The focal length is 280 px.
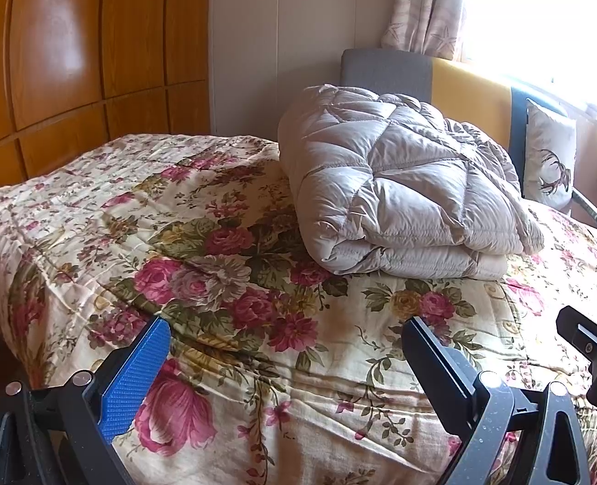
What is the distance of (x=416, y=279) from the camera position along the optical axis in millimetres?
246

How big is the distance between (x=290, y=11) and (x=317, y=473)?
1622mm

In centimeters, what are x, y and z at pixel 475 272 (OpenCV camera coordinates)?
(17.8, 2.9, 24.4)

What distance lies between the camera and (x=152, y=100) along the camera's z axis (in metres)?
1.026

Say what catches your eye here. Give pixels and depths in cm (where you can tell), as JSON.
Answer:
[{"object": "floral bedspread", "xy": [204, 265], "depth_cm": 25.9}, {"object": "wooden wardrobe wall", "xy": [34, 86]}]

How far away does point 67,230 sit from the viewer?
0.960 feet

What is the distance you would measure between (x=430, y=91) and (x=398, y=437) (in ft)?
3.868

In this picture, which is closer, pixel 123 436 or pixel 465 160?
pixel 123 436

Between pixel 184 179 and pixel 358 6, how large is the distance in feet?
4.138

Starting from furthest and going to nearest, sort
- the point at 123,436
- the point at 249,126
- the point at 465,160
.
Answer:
1. the point at 249,126
2. the point at 465,160
3. the point at 123,436

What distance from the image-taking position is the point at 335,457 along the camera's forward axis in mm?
125

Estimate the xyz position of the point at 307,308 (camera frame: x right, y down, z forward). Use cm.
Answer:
(0.7, 5.2, 22.2)

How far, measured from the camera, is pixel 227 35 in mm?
1235

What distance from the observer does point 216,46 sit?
1284 mm

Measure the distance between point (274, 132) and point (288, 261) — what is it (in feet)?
4.422

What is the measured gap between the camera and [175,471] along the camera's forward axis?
11.1cm

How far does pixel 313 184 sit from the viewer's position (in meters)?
0.230

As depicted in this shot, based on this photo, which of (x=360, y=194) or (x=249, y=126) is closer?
(x=360, y=194)
